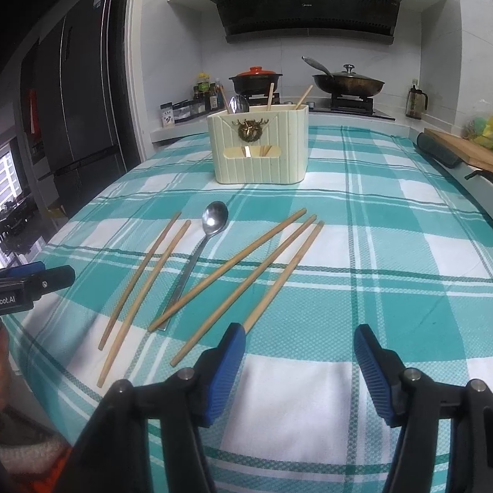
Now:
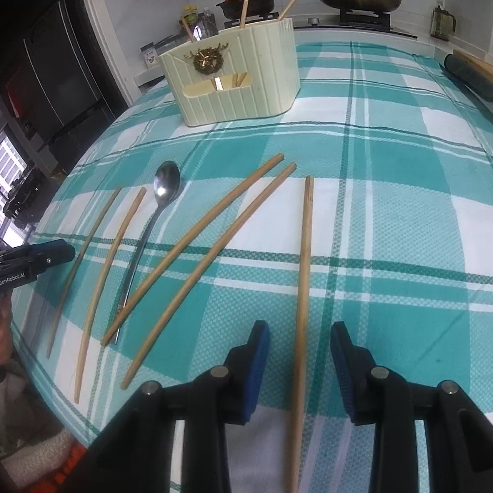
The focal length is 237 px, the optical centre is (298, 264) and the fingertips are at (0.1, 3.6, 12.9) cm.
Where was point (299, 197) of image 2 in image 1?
[321, 235]
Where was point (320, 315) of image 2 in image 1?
[349, 300]
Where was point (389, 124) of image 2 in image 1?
[377, 192]
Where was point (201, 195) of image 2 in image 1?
[245, 231]
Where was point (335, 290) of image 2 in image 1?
[356, 286]
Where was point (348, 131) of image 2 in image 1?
[349, 196]
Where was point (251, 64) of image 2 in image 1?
[282, 140]
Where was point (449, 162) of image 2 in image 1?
[421, 215]
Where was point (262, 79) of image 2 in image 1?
[288, 152]
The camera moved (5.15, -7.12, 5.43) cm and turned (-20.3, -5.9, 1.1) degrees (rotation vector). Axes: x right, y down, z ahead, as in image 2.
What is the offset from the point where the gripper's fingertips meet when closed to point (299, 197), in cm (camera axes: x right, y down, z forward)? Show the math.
In image 1: (321, 235)
Lens distortion: small
Corrected for the turn = (321, 235) rotated by (20.3, 5.9, -1.1) degrees = (349, 140)
Parallax in y = 140 − 197 = -57 px
Pixels from centre = 140 − 264 = -124 px
Depth = (focal length × move down − pixels from centre × move ahead) / parallax = (237 × (-7.12) − (-124) × 5.43) / (-57) = (-1687.44 − (-673.32)) / (-57) = -1014.12 / (-57) = 17.8 cm
Right of the camera = (x − centre x) × depth / focal length = (299 − 298) × 17.8 / 237 = 0.1 cm
Down from the camera = (y − centre y) × depth / focal length = (197 − 264) × 17.8 / 237 = -5.0 cm
From the fingertips = (right, down, depth) − fingertips = (0.1, -5.0, 17.8) − (0.1, 3.6, 12.9) = (0.0, -8.6, 4.9) cm
Between the fingers? no
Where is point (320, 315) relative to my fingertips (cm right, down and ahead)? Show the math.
In image 1: (349, 300)
Lens distortion: small
Corrected for the turn = (349, 300) rotated by (20.3, 5.9, -1.1) degrees = (376, 214)
Parallax in y = 214 − 315 = -101 px
Pixels from centre = 214 − 264 = -50 px
Depth = (focal length × move down − pixels from centre × move ahead) / parallax = (237 × (-7.12) − (-50) × 5.43) / (-101) = (-1687.44 − (-271.5)) / (-101) = -1415.94 / (-101) = 14.0 cm
Right of the camera = (x − centre x) × depth / focal length = (320 − 298) × 14.0 / 237 = 1.3 cm
Down from the camera = (y − centre y) × depth / focal length = (315 − 264) × 14.0 / 237 = 3.0 cm
From the fingertips = (right, down, depth) − fingertips = (1.3, 3.0, 14.0) − (0.1, 3.6, 12.9) = (1.2, -0.6, 1.1) cm
Between the fingers? maybe
